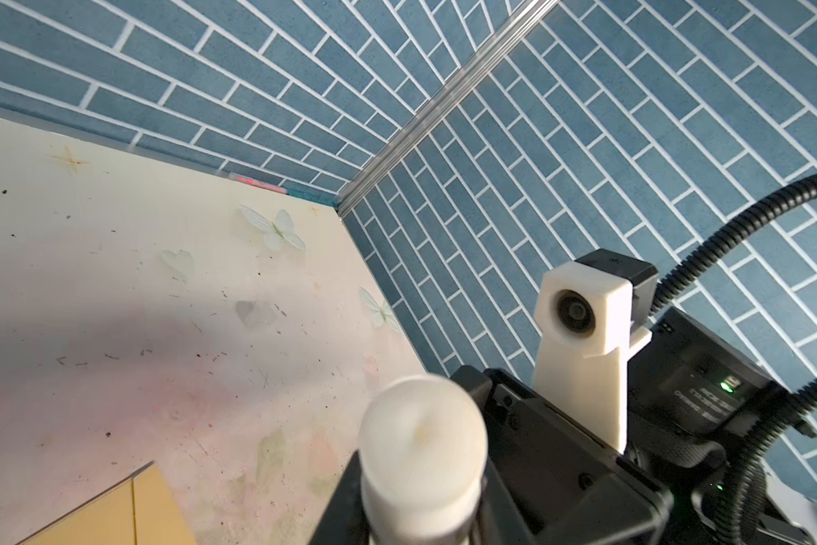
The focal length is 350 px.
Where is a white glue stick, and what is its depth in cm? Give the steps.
Location: (425, 439)
Edge pixels: (360, 459), (486, 459)
Size in pixels = 486 − 360 = 126 px
Physical size ≈ 2.3 cm
Distance = focal length × physical size ÷ size in pixels = 350 × 2.3 ÷ 126 = 6.4 cm
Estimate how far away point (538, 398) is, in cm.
18.5
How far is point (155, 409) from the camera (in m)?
0.30
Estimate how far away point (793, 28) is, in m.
0.52
